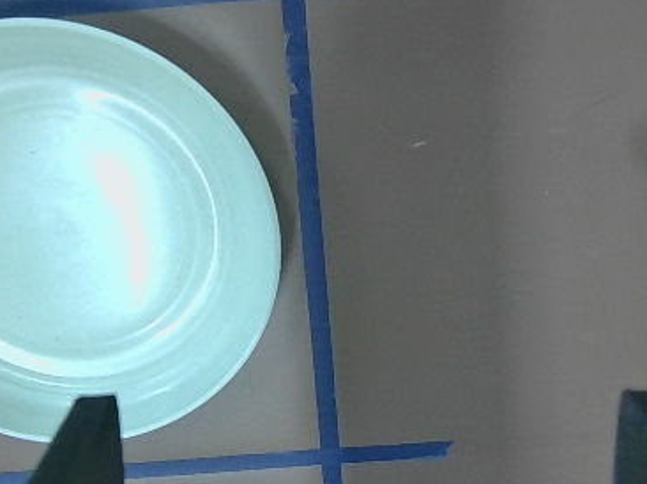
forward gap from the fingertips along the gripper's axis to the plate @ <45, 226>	21cm.
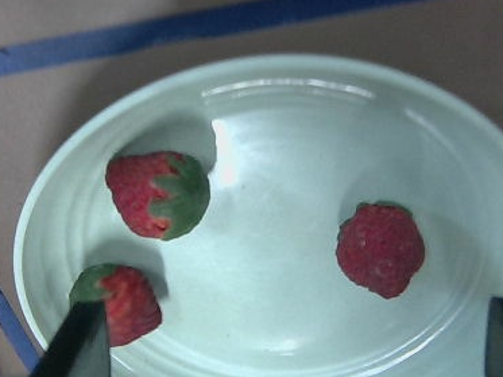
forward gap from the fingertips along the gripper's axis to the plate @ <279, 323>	10cm.
